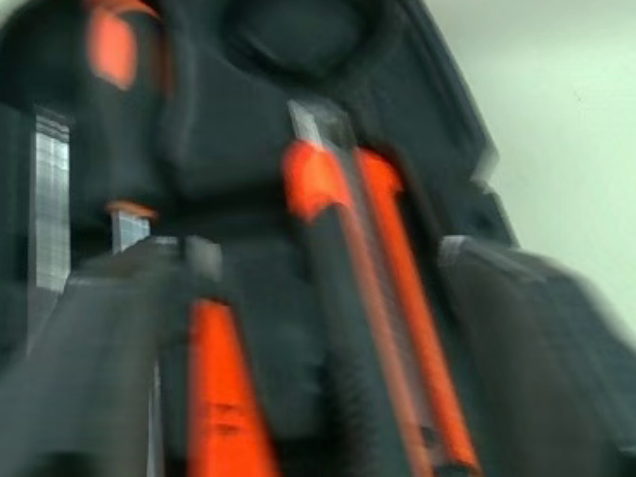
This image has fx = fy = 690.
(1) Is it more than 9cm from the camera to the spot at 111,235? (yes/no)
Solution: yes
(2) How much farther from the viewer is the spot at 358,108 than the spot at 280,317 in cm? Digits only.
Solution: 3.5
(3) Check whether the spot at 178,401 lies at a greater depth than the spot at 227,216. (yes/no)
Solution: no
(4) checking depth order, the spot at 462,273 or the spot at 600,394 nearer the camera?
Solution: spot at 600,394
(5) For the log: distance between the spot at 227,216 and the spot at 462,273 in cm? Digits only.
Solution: 11.1
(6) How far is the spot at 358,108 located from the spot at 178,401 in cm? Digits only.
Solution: 10.3
